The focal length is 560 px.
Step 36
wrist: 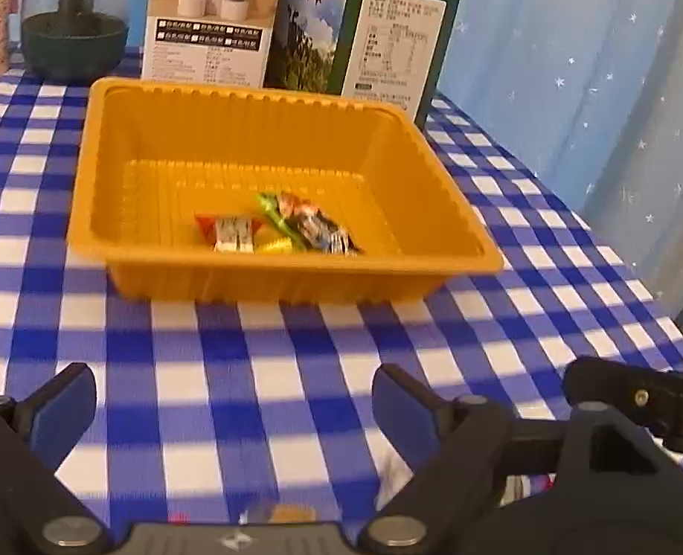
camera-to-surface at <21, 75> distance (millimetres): 520
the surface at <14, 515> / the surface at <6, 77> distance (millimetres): 608
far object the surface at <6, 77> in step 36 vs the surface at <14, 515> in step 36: surface at <6, 77> in step 36
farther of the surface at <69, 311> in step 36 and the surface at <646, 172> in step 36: surface at <646, 172> in step 36
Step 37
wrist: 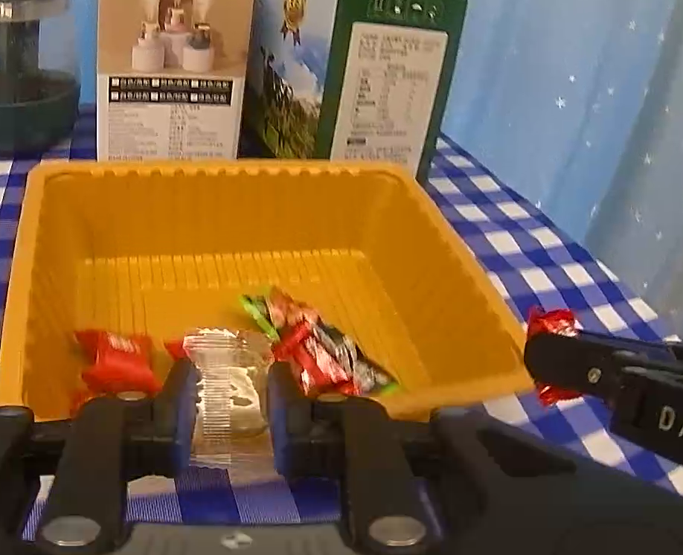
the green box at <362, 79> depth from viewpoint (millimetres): 422
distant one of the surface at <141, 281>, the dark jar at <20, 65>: dark jar at <20, 65>
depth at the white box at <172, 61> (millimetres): 431
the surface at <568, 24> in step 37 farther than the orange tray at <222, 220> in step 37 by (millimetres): 378
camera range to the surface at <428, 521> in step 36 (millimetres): 67
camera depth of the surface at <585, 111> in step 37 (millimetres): 852
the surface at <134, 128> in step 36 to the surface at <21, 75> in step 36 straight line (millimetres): 241
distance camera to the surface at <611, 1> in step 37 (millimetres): 744
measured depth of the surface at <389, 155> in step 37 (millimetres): 482
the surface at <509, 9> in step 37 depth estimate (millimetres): 740
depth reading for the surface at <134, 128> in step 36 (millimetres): 415
